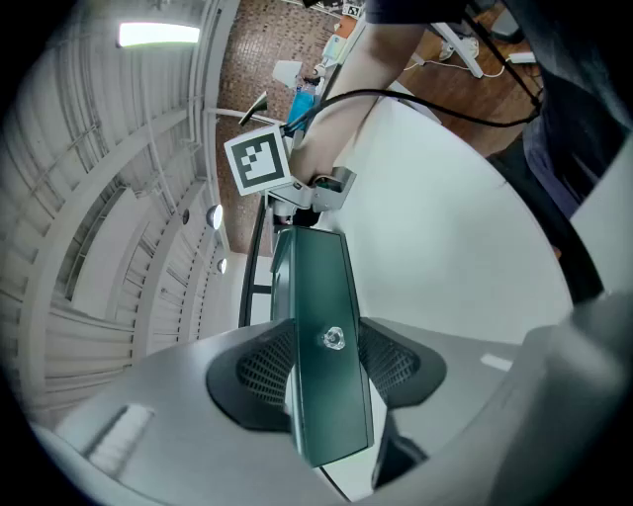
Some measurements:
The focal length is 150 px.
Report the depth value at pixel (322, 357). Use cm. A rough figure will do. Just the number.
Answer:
11
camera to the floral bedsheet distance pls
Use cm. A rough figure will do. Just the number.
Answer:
No floral bedsheet visible.
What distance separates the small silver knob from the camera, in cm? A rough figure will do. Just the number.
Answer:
12
